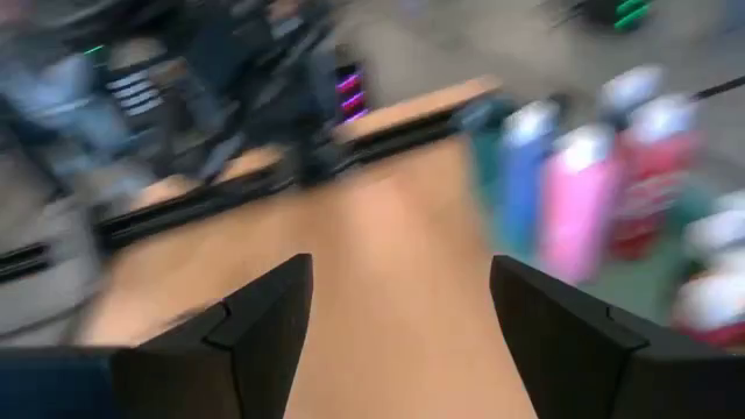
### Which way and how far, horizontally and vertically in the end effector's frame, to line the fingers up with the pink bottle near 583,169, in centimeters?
16.2 to the right, 2.3 down

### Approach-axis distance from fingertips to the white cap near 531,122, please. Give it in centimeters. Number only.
25.6

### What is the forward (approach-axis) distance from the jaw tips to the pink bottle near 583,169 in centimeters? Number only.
20.2

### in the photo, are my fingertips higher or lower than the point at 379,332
higher

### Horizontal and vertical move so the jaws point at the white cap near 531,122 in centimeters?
13.6 to the right, 0.7 up

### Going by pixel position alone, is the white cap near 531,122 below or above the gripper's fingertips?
above

